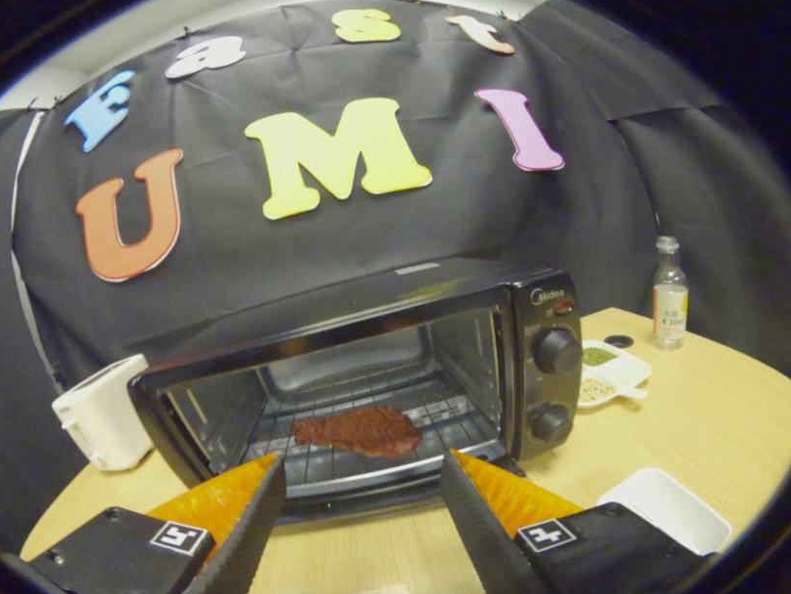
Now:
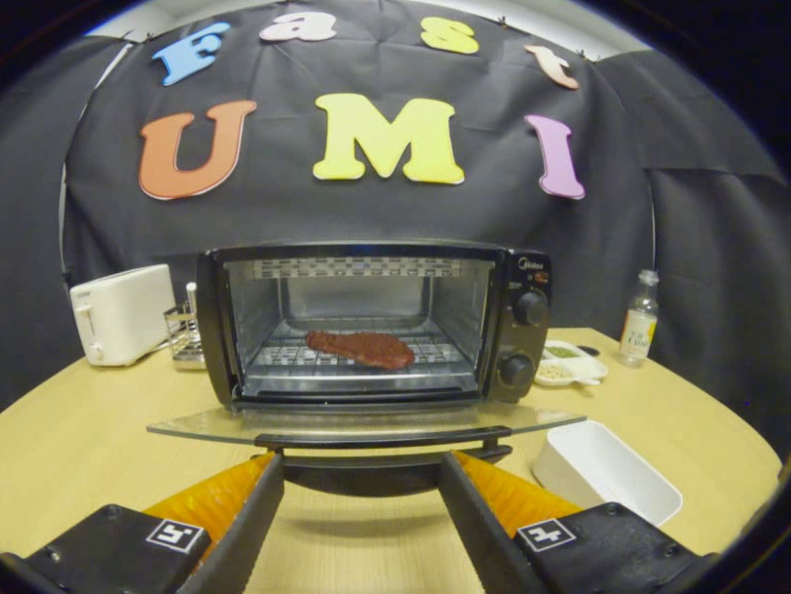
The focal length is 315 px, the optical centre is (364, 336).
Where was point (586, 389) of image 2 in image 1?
[633, 402]
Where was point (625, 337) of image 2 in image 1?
[658, 318]
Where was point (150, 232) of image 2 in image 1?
[118, 319]
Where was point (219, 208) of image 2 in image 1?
[178, 278]
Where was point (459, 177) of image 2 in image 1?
[426, 177]
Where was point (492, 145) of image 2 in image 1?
[451, 132]
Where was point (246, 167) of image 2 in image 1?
[192, 225]
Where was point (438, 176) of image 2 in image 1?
[403, 181]
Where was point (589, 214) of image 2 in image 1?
[575, 181]
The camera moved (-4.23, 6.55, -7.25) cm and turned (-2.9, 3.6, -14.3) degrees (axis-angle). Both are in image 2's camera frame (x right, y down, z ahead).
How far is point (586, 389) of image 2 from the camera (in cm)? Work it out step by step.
Match in image 1: (633, 402)
Lens distortion: too large to triangulate
Estimated depth ≈ 35.9 cm
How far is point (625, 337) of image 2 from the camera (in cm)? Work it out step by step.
Match in image 1: (658, 318)
Lens distortion: too large to triangulate
Estimated depth ≈ 41.4 cm
